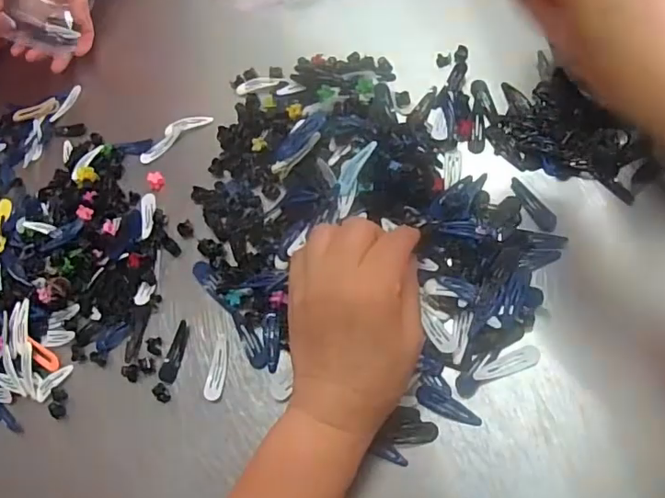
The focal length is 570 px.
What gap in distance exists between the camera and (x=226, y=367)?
0.39 meters

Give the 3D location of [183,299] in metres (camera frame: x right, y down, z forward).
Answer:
(-0.113, 0.037, 0.416)

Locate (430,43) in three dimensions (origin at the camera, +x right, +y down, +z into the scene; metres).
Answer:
(0.081, -0.182, 0.472)

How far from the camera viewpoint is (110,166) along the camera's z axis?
1.565ft

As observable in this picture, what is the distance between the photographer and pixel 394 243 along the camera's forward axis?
33.9 centimetres

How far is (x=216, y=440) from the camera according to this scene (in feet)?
1.23

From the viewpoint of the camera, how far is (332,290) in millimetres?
321

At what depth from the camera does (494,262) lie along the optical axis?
1.217 feet

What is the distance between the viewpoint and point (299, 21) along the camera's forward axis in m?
0.51

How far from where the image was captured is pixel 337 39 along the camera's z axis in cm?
48.4

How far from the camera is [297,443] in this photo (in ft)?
0.99
